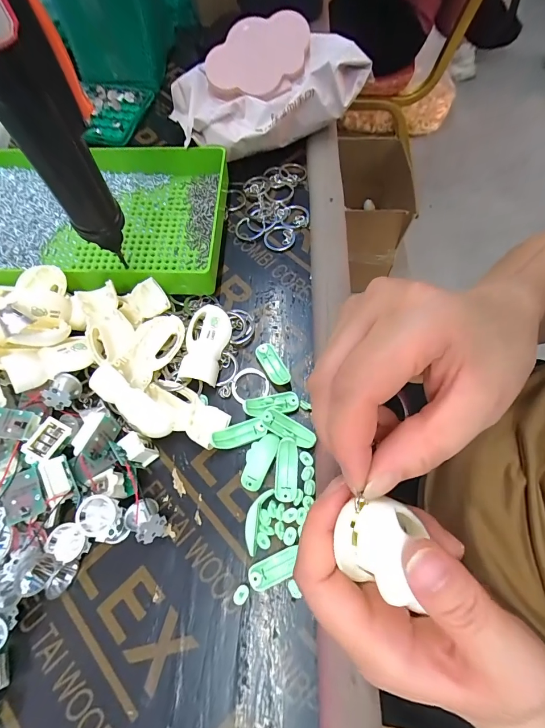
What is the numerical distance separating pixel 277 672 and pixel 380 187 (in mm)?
1401

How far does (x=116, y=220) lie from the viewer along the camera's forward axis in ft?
0.848

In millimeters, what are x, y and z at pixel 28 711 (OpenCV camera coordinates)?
(-141, 201, 205)

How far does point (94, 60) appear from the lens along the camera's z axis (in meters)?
0.415

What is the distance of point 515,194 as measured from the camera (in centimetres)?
124.6

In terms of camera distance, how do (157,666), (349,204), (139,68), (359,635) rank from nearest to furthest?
(359,635)
(157,666)
(139,68)
(349,204)

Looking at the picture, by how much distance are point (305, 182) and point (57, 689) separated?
43.9cm

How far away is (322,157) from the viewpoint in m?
0.361

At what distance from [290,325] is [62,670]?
0.272 meters

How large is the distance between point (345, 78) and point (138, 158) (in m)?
0.212

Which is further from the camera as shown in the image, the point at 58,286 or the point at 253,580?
the point at 58,286

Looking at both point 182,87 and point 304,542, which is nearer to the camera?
point 304,542

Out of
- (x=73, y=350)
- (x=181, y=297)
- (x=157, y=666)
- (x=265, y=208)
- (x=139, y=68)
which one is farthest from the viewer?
(x=139, y=68)

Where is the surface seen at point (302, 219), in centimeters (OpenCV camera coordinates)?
(2.9, -14.0, 34.3)

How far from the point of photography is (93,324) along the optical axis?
0.897 feet

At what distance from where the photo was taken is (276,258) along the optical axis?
330 mm

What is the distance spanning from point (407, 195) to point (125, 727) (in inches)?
62.05

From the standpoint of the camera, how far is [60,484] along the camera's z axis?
0.228 m

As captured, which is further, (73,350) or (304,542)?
(73,350)

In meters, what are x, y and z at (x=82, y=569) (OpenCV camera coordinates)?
(-0.125, 0.135, 0.233)

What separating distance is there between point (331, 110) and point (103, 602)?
0.450m

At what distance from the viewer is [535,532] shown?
0.274m

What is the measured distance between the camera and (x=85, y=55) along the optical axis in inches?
16.15
